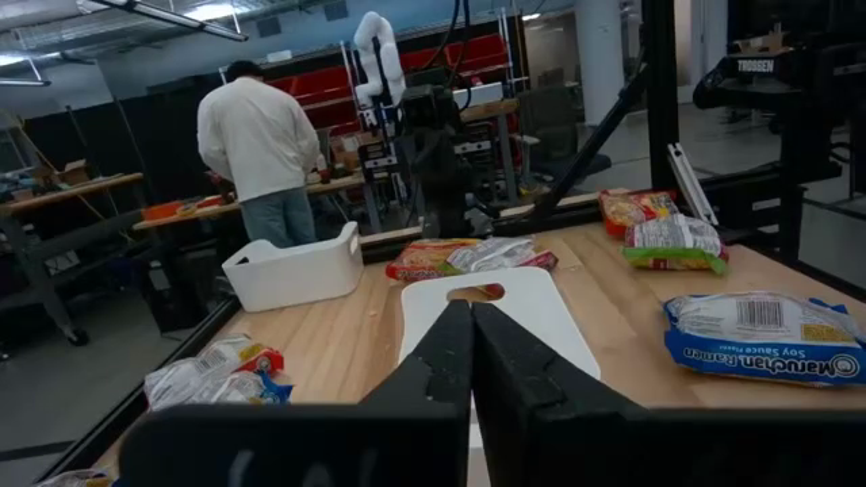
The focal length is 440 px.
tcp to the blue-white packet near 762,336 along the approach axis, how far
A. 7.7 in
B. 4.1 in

A. 7.7 in

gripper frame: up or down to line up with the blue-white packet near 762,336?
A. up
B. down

B. down

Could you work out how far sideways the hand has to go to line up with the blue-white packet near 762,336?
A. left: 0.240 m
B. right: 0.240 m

B. right: 0.240 m

